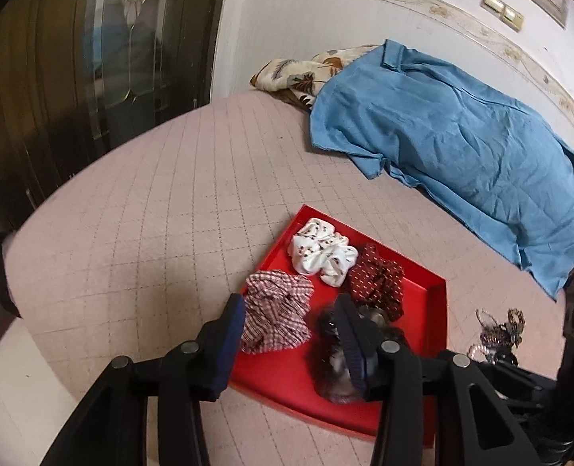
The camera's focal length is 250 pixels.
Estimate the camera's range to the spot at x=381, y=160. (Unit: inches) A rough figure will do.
21 inches
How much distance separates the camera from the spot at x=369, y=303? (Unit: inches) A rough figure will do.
10 inches
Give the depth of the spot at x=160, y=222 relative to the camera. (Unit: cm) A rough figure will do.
30 centimetres
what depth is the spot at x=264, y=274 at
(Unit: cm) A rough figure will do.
22 centimetres
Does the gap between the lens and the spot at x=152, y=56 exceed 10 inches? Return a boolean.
true
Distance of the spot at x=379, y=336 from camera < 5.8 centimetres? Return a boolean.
false
